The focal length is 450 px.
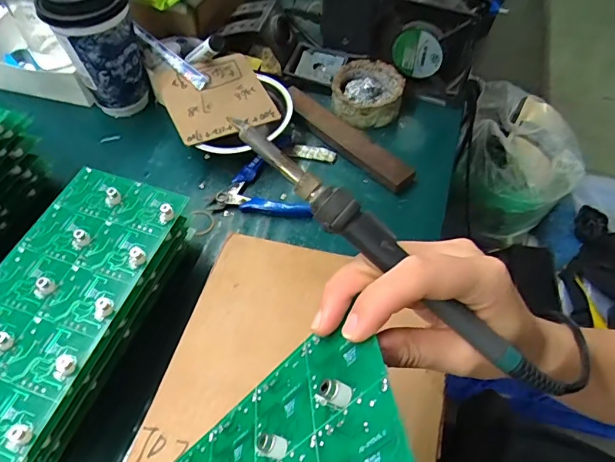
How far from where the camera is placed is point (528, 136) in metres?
0.86

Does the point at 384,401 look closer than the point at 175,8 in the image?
Yes

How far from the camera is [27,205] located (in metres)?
0.49

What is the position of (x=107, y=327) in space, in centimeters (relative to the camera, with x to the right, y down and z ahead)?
(-14.8, 7.1, 33.4)

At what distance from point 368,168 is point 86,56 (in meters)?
0.33

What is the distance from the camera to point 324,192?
0.695 feet

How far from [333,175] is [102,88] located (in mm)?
288

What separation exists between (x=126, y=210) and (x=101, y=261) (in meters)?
0.05

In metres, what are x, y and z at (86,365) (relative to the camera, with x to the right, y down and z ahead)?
(-0.156, 0.095, 0.318)

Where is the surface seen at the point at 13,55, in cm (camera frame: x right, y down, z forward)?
(-40.3, -24.0, 61.7)

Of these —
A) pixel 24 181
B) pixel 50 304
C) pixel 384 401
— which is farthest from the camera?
pixel 24 181

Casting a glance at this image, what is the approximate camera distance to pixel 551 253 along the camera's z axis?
2.796 feet

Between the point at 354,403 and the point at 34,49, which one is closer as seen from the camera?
the point at 354,403

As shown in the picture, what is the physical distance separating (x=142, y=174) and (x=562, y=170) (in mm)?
757

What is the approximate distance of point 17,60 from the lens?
0.62 metres

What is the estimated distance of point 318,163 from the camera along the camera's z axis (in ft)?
1.70

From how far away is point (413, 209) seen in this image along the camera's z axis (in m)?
0.48

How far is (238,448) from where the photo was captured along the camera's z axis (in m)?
0.24

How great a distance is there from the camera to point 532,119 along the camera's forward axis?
864 mm

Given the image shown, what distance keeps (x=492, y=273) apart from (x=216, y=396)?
239mm

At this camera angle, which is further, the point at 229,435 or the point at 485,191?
the point at 485,191

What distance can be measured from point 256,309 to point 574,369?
0.773 ft

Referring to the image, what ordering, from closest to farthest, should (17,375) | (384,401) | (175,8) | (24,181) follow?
(384,401) → (17,375) → (24,181) → (175,8)
